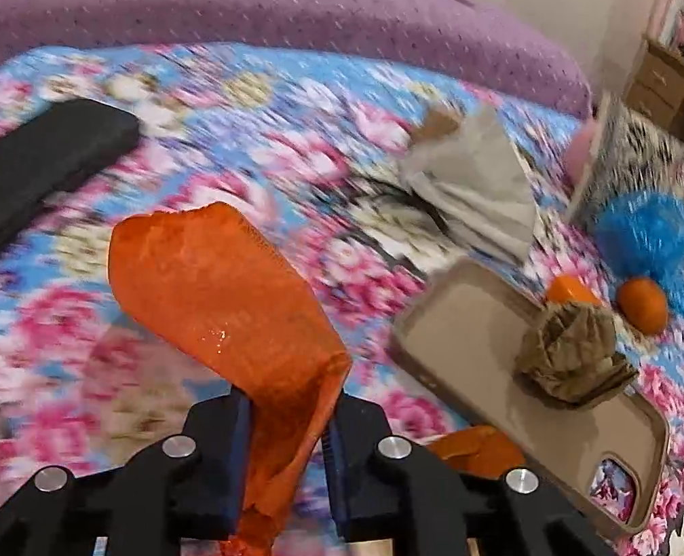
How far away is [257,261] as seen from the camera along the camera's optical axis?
109 millimetres

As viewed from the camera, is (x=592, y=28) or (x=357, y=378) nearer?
(x=357, y=378)

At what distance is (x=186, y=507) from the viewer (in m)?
0.062

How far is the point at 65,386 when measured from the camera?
0.121 meters

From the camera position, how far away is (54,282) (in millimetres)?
145

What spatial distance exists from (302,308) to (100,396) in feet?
0.269

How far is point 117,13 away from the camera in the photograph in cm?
66.2

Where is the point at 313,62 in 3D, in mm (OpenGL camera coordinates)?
(-20, 187, -330)

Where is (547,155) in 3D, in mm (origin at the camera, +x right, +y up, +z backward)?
(185, 105, -329)

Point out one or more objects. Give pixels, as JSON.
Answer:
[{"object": "orange mesh bag", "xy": [226, 303]}]

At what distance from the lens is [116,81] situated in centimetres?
25.9

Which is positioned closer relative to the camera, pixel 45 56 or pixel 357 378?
pixel 357 378

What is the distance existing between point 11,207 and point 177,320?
13.2 cm

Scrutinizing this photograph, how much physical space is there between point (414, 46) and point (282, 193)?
777mm

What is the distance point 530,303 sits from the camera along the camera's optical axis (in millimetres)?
194

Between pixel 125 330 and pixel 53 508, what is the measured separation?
10.2 cm

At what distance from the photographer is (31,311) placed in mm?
133

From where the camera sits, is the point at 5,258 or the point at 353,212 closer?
the point at 5,258
